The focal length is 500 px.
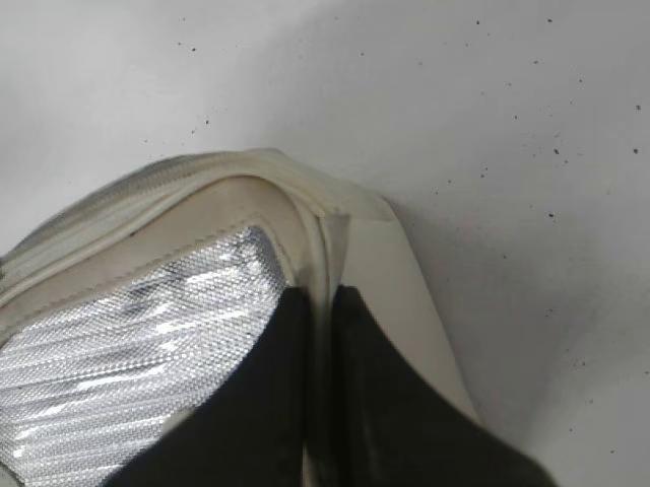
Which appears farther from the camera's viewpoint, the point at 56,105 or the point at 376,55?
the point at 56,105

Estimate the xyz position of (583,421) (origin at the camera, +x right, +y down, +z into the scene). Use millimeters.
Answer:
(99, 76, 194)

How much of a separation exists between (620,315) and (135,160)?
23.9 cm

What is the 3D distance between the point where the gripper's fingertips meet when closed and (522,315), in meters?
0.115

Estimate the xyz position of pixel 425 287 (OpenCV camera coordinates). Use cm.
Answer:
(4.2, 2.7, 21.3)

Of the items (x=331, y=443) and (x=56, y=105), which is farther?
(x=56, y=105)

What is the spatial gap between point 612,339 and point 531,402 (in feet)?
0.130

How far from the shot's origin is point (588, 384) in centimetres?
19.4

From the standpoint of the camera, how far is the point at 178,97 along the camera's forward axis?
10.29 inches

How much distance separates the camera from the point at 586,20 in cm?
19.7

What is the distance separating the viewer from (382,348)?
0.090 m

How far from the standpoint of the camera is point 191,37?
25.9 centimetres

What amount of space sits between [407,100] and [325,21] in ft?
0.184

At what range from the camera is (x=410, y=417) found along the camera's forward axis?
0.069 meters

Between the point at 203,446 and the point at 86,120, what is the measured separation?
265 mm

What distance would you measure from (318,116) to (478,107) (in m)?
0.072

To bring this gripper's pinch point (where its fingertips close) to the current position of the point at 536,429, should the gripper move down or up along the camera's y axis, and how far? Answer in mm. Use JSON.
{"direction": "down", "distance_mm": 56}

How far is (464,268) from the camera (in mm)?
210

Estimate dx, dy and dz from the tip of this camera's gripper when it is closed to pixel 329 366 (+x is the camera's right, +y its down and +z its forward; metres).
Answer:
(0.002, 0.003, -0.020)

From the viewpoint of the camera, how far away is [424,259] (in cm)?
21.6

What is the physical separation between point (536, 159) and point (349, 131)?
8.1 cm

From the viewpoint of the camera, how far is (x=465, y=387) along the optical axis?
21.0cm

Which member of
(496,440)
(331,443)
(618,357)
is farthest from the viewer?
(618,357)

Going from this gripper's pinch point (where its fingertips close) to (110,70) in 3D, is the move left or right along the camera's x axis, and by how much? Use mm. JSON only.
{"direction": "left", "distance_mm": 118}

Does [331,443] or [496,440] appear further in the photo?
[331,443]

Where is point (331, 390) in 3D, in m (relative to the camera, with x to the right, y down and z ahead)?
(0.001, 0.033, 0.099)

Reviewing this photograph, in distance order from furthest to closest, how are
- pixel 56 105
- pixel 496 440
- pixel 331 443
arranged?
1. pixel 56 105
2. pixel 331 443
3. pixel 496 440
